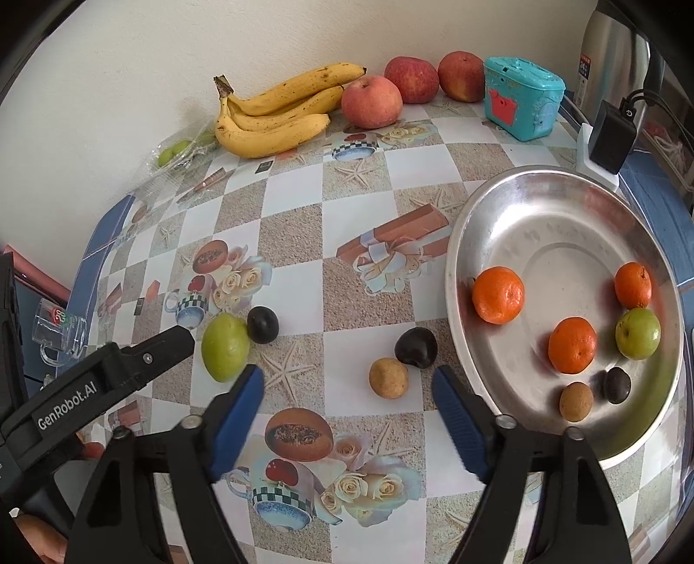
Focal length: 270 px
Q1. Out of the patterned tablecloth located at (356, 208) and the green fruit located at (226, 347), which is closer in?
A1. the green fruit

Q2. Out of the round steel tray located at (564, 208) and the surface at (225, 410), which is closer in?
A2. the surface at (225, 410)

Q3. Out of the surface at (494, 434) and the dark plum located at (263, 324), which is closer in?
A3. the surface at (494, 434)

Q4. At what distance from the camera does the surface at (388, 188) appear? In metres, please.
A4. 0.225 metres

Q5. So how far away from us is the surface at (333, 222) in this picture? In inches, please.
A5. 8.9 inches

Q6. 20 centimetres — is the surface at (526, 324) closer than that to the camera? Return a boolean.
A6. true

